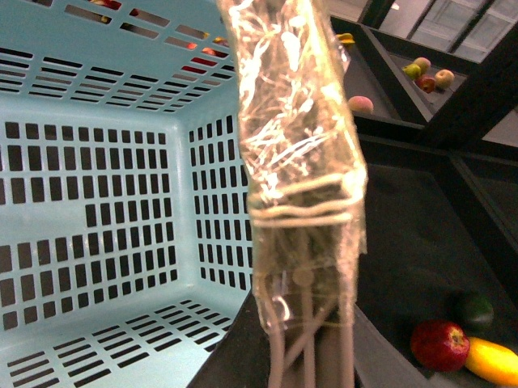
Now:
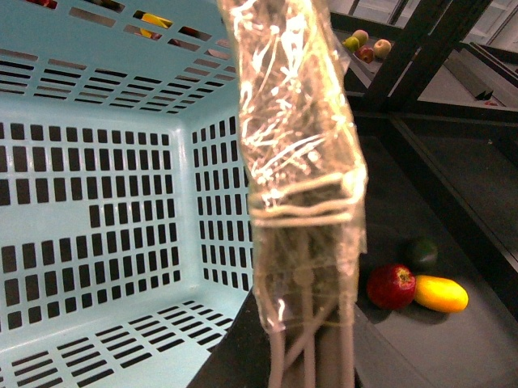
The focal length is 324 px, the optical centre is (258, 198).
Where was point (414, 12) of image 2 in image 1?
[495, 48]
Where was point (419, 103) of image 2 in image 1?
[483, 143]
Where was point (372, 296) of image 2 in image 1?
[417, 352]
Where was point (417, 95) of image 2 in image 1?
[482, 134]
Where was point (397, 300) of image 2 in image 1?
[446, 363]
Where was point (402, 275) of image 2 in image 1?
[455, 336]
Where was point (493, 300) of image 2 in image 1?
out of view
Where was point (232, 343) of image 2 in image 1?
on the gripper
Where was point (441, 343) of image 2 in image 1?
out of view
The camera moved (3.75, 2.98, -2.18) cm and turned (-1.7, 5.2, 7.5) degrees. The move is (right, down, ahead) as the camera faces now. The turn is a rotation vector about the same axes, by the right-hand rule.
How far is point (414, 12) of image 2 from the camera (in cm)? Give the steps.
Same point in image 1: (495, 48)
Lens distortion: small
Without the rotation = (495, 48) rotated by (1.7, -5.2, -7.5) degrees = (435, 18)
Parallax in x = 435 - 414 = 21 px
Pixels from centre = 435 - 258 = 177 px
Depth = (focal length * move right - pixels from centre * move ahead) / parallax = (324 * 3.75 - 177 * (-2.18)) / 21 = (1215 - (-385.86)) / 21 = 1600.86 / 21 = 76.2 cm
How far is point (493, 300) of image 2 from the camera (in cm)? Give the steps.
Same point in image 1: out of view, so can't triangulate
Depth ~ 69.4 cm
